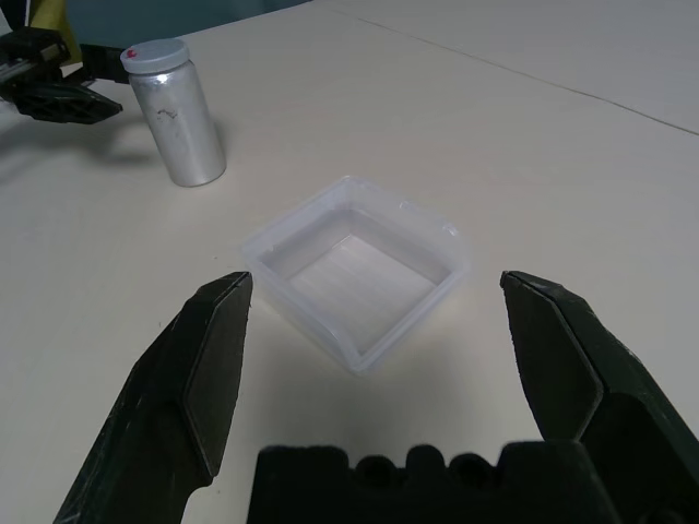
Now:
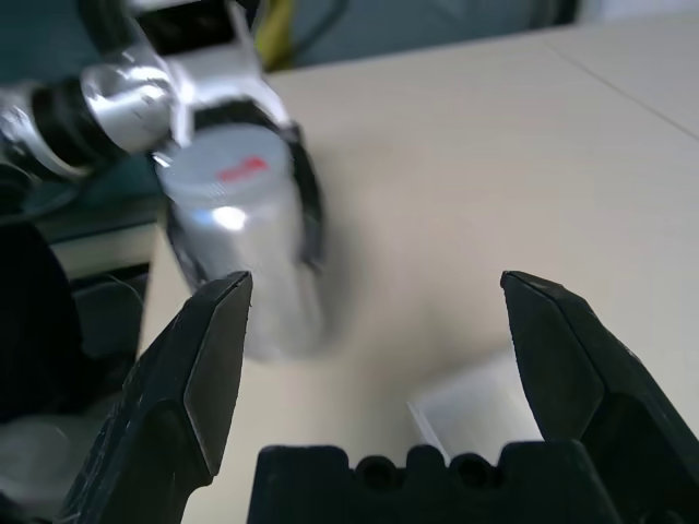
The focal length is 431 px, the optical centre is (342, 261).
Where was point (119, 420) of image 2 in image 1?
on the gripper
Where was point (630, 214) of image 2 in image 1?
[415, 108]
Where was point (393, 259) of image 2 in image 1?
[226, 179]
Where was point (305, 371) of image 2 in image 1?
[157, 278]
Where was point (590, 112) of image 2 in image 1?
[374, 52]
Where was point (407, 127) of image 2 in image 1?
[221, 87]
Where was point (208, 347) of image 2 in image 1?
on the gripper
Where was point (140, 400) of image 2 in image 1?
on the gripper
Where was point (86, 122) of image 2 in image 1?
out of view
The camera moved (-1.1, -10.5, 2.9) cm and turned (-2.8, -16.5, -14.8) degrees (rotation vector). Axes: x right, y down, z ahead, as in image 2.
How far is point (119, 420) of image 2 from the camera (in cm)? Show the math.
In image 1: it moves with the camera, so can't triangulate
Depth ≈ 7.1 cm
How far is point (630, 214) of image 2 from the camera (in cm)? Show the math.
In image 1: (415, 108)
Lens distortion: small
Corrected for the turn = (415, 108) rotated by (2.8, 16.5, 14.8) degrees = (602, 109)
Parallax in y = 109 - 214 = -105 px
Pixels from centre = 109 - 261 = -152 px
Depth = (focal length × move down - pixels from centre × move ahead) / parallax = (431 × (-10.5) - (-152) × 2.9) / (-105) = (-4525.5 - (-440.8)) / (-105) = -4084.7 / (-105) = 38.9 cm
